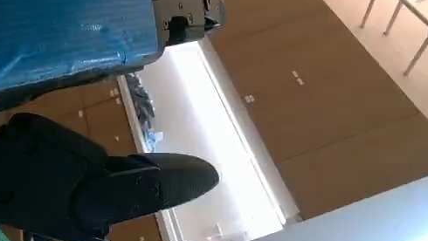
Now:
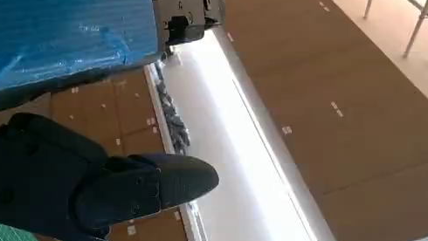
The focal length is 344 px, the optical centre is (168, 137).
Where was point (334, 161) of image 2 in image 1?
[295, 128]
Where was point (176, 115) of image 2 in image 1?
[139, 86]
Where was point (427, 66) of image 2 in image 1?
[382, 36]
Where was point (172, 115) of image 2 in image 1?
[136, 86]
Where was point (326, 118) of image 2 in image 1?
[287, 86]
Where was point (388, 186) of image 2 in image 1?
[343, 150]
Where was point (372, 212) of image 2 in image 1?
[329, 176]
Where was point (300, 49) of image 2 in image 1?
[262, 17]
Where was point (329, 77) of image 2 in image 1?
[291, 45]
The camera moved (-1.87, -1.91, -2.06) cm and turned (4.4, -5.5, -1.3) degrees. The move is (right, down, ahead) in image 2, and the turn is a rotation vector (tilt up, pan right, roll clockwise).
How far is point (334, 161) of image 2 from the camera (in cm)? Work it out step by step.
In image 1: (295, 128)
Lens distortion: small
Without the rotation = (295, 128) rotated by (-4.4, 5.5, 1.3) degrees = (334, 158)
Parallax in y = 158 − 161 = -3 px, too small to triangulate
Estimated depth ≈ 196.0 cm
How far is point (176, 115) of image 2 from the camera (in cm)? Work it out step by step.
In image 1: (139, 86)
Lens distortion: small
Without the rotation = (139, 86) rotated by (-4.4, 5.5, 1.3) degrees = (173, 113)
Parallax in x = 173 − 176 = -3 px, too small to triangulate
Estimated depth ≈ 278.6 cm
